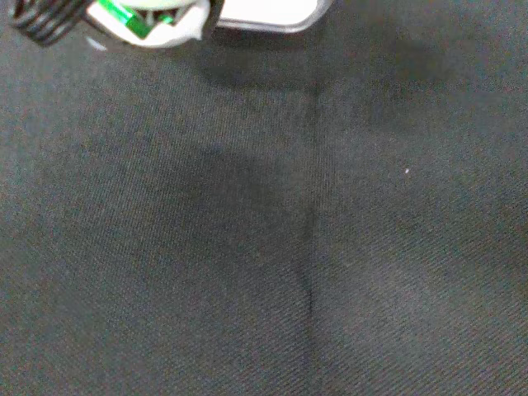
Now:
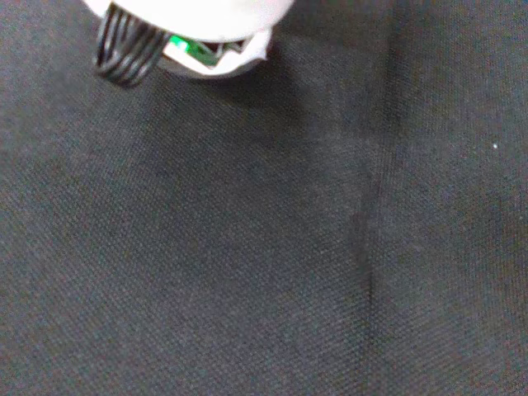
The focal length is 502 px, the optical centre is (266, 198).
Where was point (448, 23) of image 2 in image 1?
[365, 63]
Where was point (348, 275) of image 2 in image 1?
[291, 293]
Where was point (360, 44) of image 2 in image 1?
[290, 88]
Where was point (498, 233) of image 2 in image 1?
[413, 245]
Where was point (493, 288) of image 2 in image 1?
[410, 291]
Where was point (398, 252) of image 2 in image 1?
[331, 269]
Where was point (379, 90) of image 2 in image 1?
[309, 129]
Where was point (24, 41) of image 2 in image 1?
out of view
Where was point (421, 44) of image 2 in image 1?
[343, 84]
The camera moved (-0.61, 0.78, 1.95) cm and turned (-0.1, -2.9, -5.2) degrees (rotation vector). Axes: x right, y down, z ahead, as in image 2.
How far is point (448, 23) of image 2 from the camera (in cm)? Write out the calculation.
Match in image 1: (365, 63)
Lens distortion: small
Corrected for the turn = (365, 63) rotated by (0.1, 2.9, 5.2) degrees = (404, 71)
Shift in y = 71 - 23 = 48 px
Pixels from centre = 71 - 198 = -127 px
Depth = (focal length · move down - pixels from centre · move ahead) / shift = (502 · 0.78 - (-127) · 1.95) / 48 = (391.56 - (-247.65)) / 48 = 639.21 / 48 = 13.3 cm
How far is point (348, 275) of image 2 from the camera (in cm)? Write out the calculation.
Match in image 1: (291, 293)
Lens distortion: small
Corrected for the turn = (291, 293) rotated by (0.1, 2.9, 5.2) degrees = (308, 295)
Shift in x = 308 - 348 = -40 px
Pixels from centre = 308 - 266 = 42 px
Depth = (focal length · move right - pixels from centre · move ahead) / shift = (502 · (-0.61) - 42 · 1.95) / (-40) = (-306.22 - 81.9) / (-40) = -388.12 / (-40) = 9.7 cm
